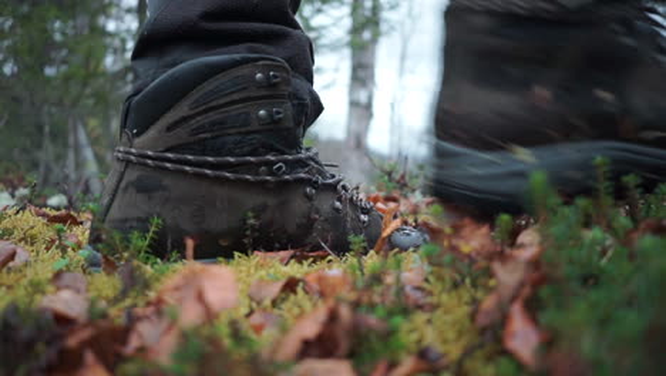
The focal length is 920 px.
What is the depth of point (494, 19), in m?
0.697
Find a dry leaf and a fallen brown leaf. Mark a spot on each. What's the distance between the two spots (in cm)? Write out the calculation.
Dry leaf: pixel (318, 335), depth ≈ 52.3 cm
Fallen brown leaf: pixel (188, 304), depth ≈ 52.9 cm
Gap across the image ≈ 7.7 cm
Depth gap = 52.9 - 52.3 = 0.6 cm
Distance = sqrt(gap across the image^2 + depth gap^2) = sqrt(7.7^2 + 0.6^2) = 7.7 cm
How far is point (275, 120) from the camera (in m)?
0.785
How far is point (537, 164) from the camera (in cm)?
66.3
